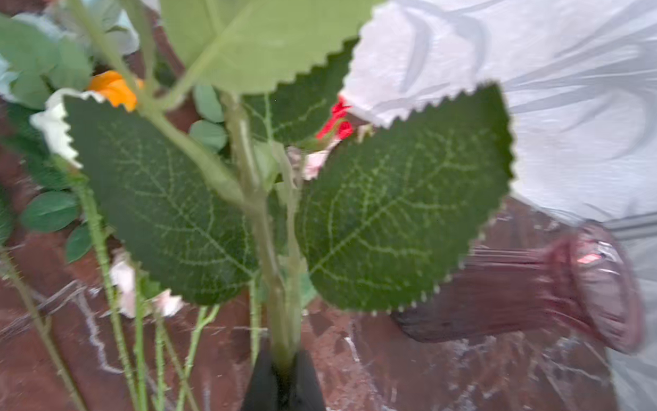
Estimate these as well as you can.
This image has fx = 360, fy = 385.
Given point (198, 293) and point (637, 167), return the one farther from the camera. point (637, 167)
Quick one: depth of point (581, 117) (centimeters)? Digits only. 55.1
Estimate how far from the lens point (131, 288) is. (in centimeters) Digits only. 27.7
